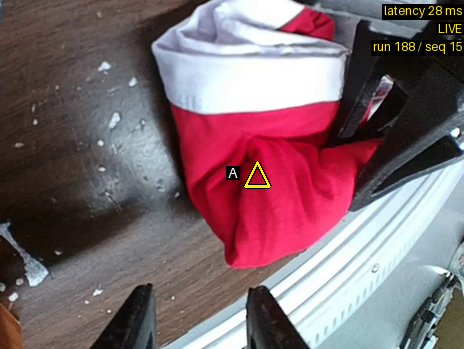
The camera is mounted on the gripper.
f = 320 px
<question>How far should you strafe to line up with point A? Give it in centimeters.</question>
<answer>Right: 2.0cm</answer>
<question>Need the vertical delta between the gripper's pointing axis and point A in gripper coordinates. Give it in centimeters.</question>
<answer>Up: 2.5cm</answer>
